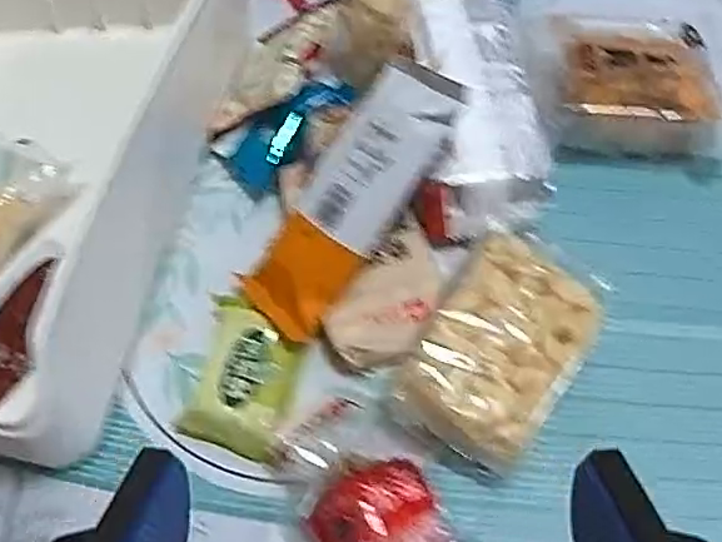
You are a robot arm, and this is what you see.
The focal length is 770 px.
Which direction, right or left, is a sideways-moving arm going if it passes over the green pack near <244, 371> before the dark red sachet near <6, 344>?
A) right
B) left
B)
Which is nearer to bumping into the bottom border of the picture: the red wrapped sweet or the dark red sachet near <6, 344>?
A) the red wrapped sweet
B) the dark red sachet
A)
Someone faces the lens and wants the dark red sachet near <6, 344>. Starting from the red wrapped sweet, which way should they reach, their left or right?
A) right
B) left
A)
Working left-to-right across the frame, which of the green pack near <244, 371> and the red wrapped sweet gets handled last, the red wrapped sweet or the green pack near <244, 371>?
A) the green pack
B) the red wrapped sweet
B)
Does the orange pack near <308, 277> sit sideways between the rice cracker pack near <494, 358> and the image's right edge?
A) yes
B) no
B)
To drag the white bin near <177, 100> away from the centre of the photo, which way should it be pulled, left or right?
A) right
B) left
B)
